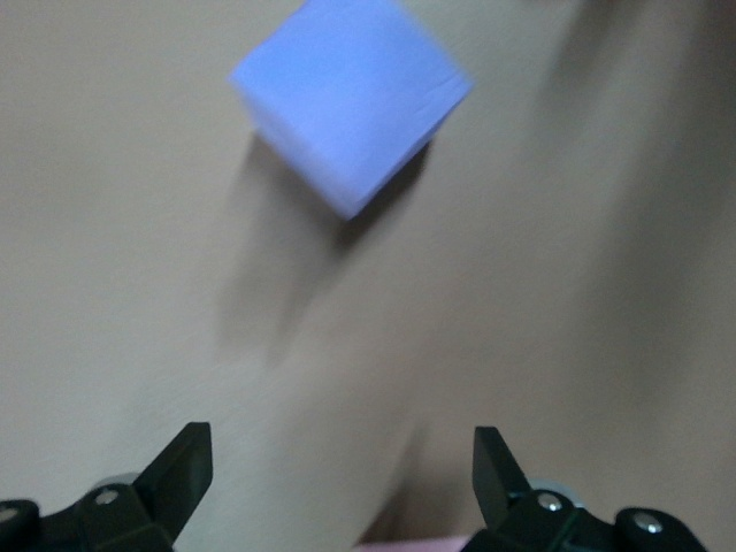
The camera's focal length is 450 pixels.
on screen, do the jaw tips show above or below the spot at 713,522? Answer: Above
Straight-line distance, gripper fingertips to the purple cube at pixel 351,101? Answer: Approx. 12.5 centimeters
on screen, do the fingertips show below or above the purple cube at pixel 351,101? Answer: Below
